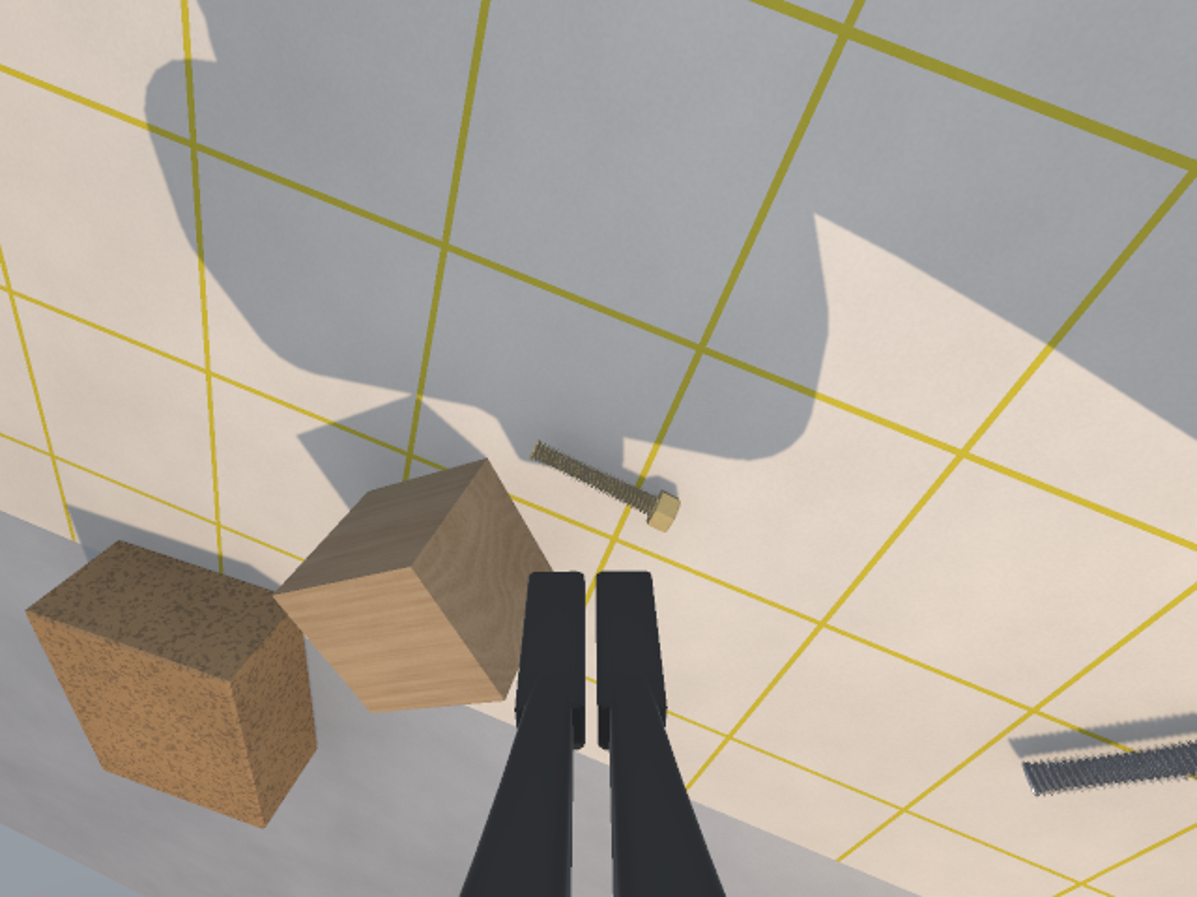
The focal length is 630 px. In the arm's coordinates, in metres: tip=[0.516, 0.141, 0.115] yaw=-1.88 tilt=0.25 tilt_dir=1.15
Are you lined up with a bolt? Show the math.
Bolt: pixel (627, 492)
Going straight down, the gripper lands at: (622, 498)
Error right in the image ≈ 0.002 m
Error up in the image ≈ 0.006 m
Image right, in the arm's axes = (cos(yaw), sin(yaw)) = (cos(-1.88), sin(-1.88)) = (-0.304, -0.953)
Image up, in the arm's axes = (-sin(yaw), cos(yaw)) = (0.953, -0.304)
Move = error right × image right + error up × image up = 0.002 × (-0.304, -0.953) + 0.006 × (0.953, -0.304) = (0.005, -0.004) m
New position = tip + move = (0.516, 0.141) + (0.005, -0.004) = (0.521, 0.137) m
Length of the move = √(0.005² + (-0.004)²) = 0.006 m
Lined up (within 0.02 m)? 0.006 < 0.02, so yes
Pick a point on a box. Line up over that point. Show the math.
Box: pixel (182, 679)
Going straight down, the gripper lands at: (622, 498)
Error right in the image ≈ -0.115 m
Error up in the image ≈ -0.059 m
Image right, in the arm's axes = (cos(yaw), sin(yaw)) = (cos(-1.88), sin(-1.88)) = (-0.304, -0.953)
Image up, in the arm's axes = (-sin(yaw), cos(yaw)) = (0.953, -0.304)
Move = error right × image right + error up × image up = -0.115 × (-0.304, -0.953) + (-0.059) × (0.953, -0.304) = (-0.021, 0.128) m
New position = tip + move = (0.516, 0.141) + (-0.021, 0.128) = (0.495, 0.269) m
Length of the move = √((-0.021)² + 0.128²) = 0.130 m
Lined up to begin with (within 0.02 m)? 0.130 ≥ 0.02, so no
